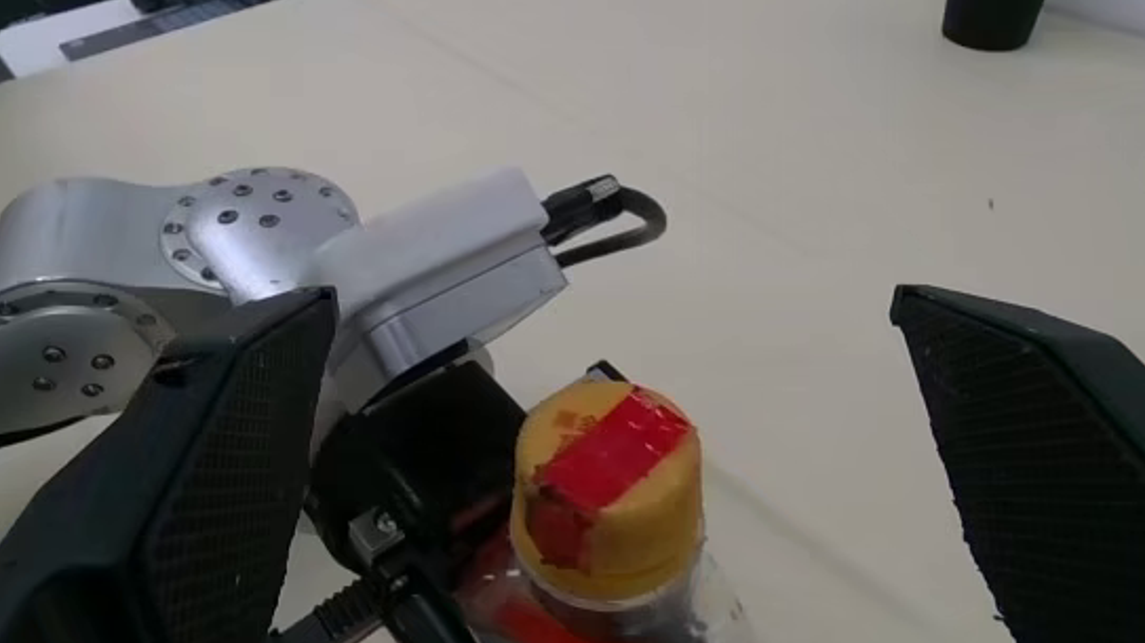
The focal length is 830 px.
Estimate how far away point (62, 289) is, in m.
0.21
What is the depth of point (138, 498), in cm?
6.1
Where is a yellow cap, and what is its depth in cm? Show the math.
Position in the image: (608, 500)
Edge pixels: (606, 382), (606, 599)
Span in the image = 599 - 382 = 217 px
True span: about 3.5 cm
Depth = focal length * true span / span in the image = 830 * 3.5 / 217 = 13.4 cm
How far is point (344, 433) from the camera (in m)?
0.18
